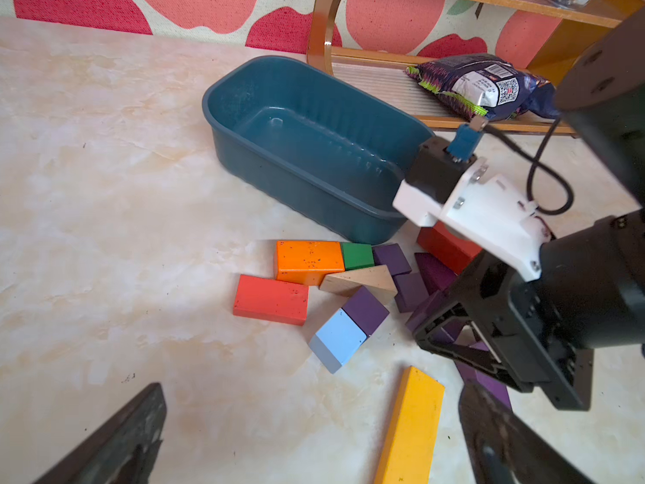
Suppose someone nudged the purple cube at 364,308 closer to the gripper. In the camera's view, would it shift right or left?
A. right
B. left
B
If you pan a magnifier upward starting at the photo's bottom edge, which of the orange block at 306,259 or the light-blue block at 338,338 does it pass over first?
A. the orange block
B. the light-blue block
B
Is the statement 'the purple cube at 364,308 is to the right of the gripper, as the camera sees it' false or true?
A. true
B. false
A
